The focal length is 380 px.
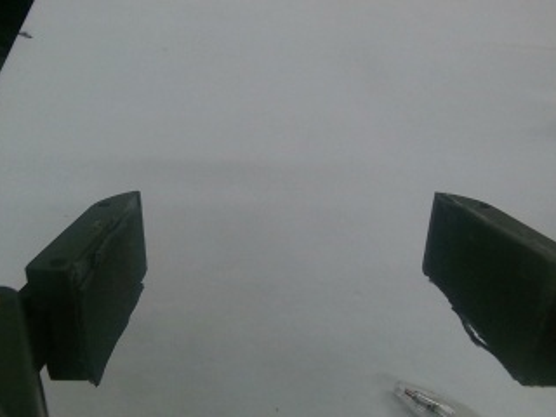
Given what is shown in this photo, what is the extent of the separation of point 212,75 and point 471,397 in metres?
0.185

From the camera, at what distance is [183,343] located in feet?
0.400

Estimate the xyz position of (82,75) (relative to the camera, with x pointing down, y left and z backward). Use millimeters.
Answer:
(-69, 102, -188)

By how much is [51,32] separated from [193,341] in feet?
0.637

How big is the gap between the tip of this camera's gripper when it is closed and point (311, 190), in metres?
0.061

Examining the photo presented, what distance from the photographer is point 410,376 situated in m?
0.131

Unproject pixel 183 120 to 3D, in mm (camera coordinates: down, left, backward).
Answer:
(-43, 47, -182)

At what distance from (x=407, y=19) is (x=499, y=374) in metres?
0.244

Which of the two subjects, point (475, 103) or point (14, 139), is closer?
point (14, 139)

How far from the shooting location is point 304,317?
135 millimetres

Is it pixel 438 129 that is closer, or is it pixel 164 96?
pixel 164 96

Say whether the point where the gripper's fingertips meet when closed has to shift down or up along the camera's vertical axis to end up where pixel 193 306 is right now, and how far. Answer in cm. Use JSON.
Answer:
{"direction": "down", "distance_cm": 3.2}

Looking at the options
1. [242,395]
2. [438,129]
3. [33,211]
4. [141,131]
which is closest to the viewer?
[242,395]

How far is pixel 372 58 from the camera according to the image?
0.802ft

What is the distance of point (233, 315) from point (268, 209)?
0.049 meters

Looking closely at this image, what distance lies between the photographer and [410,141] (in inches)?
7.97

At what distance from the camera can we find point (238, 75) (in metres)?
0.210

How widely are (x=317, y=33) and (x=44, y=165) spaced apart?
0.609ft

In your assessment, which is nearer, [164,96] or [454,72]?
[164,96]

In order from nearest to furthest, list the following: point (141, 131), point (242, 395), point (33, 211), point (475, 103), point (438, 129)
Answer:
1. point (242, 395)
2. point (33, 211)
3. point (141, 131)
4. point (438, 129)
5. point (475, 103)

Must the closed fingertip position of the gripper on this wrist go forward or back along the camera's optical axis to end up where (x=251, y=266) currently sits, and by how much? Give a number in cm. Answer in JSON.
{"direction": "forward", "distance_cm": 3.1}

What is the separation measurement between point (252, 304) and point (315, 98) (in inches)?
4.92

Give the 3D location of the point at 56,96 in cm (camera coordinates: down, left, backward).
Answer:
(-5.5, 10.9, -17.6)

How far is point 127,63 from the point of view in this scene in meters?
0.200

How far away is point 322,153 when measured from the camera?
186 mm

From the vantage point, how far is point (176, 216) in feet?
0.491

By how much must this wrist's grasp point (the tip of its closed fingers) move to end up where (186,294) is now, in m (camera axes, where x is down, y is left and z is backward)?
(0.029, 0.033, -0.020)
